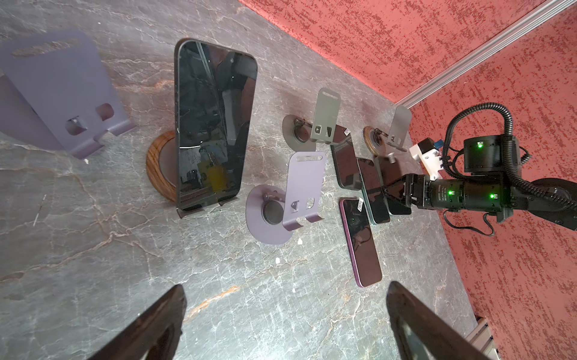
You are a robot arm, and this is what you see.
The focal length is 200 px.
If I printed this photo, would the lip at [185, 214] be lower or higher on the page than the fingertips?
higher

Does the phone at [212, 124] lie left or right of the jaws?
left

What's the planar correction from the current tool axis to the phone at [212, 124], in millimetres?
65 millimetres to the left, 46 millimetres up

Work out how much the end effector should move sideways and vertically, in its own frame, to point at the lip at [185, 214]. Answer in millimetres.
100 millimetres to the left, 35 millimetres down

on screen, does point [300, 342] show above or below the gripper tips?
below

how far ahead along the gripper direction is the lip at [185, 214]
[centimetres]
11.0 centimetres

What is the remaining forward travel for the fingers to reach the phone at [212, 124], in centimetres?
12.5 centimetres

